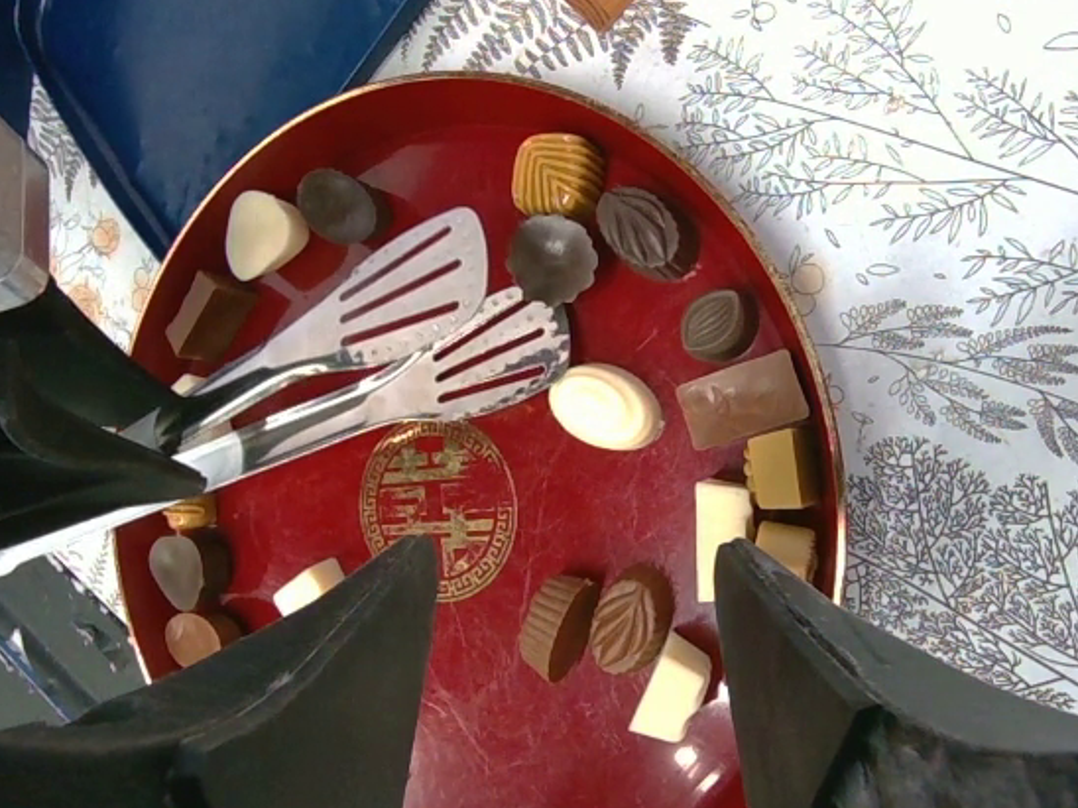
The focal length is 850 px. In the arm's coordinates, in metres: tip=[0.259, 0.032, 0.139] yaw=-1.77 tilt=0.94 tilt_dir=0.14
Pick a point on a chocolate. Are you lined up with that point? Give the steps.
Chocolate: pixel (561, 606)
Where the gripper would land if lowered vertically: (739, 511)
Error right in the image ≈ -0.059 m
Error up in the image ≈ -0.032 m
Image right, in the arm's axes = (cos(yaw), sin(yaw)) = (cos(-1.77), sin(-1.77)) = (-0.198, -0.980)
Image up, in the arm's axes = (-sin(yaw), cos(yaw)) = (0.980, -0.198)
Move = error right · image right + error up · image up = -0.059 · (-0.198, -0.980) + (-0.032) · (0.980, -0.198) = (-0.020, 0.064) m
New position = tip + move = (0.259, 0.032) + (-0.020, 0.064) = (0.239, 0.096) m
Distance to move = √((-0.020)² + 0.064²) = 0.067 m
Lined up (within 0.02 m)? 0.067 ≥ 0.02, so no
